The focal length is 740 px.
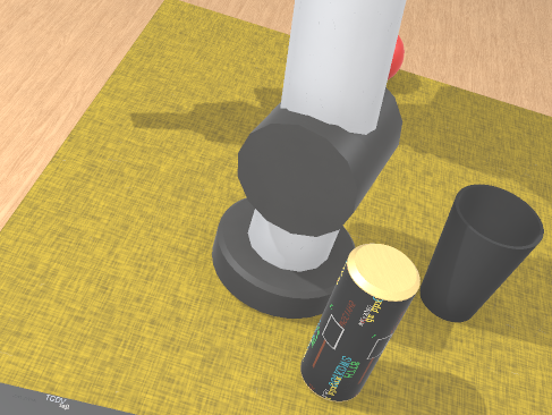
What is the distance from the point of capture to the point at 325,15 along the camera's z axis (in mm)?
489

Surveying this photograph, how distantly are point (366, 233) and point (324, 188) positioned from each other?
212 mm

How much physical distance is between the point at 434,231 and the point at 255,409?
0.995ft

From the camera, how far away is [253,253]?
0.638 m

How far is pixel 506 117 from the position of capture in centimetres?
97.8

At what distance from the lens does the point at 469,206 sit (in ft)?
2.196

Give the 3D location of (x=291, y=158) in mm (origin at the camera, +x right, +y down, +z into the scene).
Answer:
(12, -36, 543)

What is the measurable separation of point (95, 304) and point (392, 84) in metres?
0.531

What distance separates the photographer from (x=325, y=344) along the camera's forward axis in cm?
55.4

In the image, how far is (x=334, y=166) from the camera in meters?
0.531

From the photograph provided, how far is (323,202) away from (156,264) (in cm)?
17.8

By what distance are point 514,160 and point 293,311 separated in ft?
1.361

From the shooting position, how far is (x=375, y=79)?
1.715ft

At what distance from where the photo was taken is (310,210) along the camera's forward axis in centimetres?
56.3

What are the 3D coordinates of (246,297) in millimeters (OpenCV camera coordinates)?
(-25, 77, 630)

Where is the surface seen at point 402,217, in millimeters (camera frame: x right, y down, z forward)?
(132, 10, 779)

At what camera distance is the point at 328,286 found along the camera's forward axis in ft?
2.071
